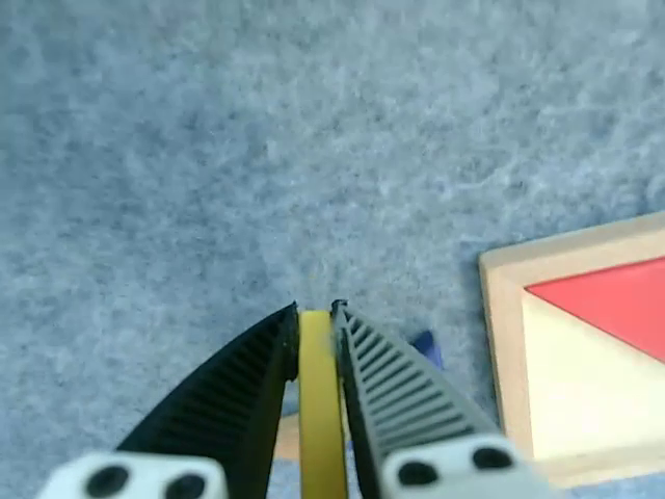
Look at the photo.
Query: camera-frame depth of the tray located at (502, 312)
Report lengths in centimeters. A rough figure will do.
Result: Close to 14 cm.
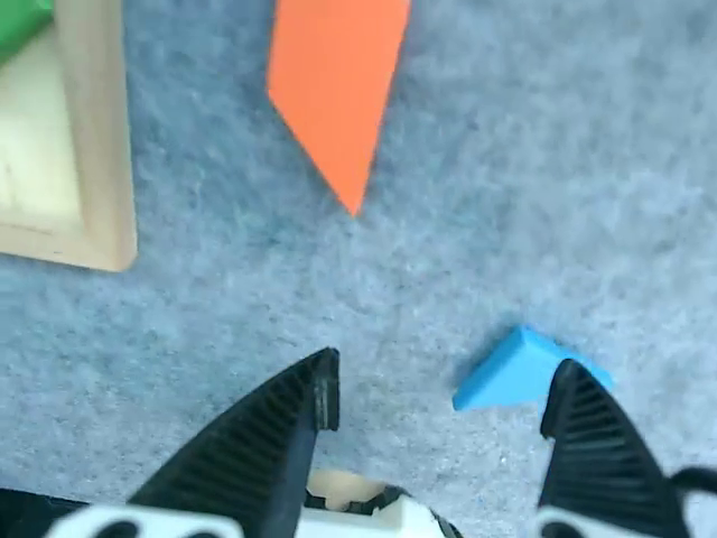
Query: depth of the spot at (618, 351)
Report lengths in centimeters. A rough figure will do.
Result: Close to 15 cm.
